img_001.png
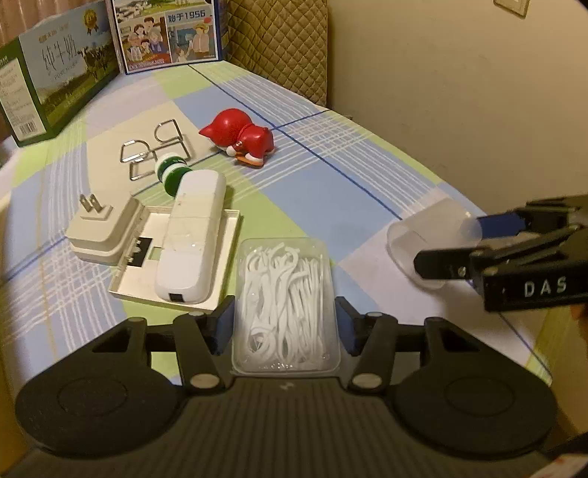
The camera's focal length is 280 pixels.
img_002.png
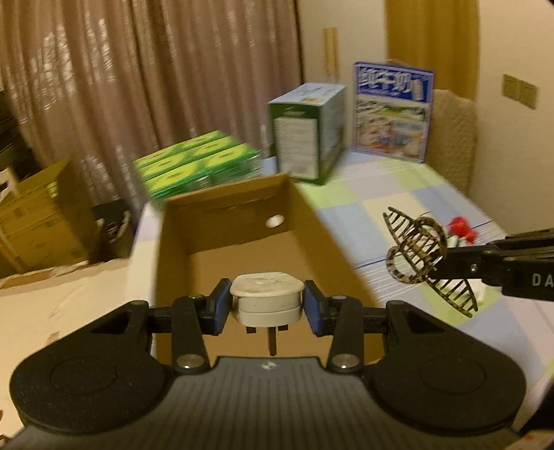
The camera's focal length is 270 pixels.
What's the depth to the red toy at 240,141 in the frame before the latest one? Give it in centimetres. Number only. 25.0
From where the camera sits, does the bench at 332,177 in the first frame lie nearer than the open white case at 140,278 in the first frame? No.
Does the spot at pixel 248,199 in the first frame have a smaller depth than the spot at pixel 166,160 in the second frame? Yes.
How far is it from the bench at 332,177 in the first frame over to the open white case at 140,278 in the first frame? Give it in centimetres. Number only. 19.2
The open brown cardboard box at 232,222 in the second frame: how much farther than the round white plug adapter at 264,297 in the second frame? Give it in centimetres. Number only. 33.7
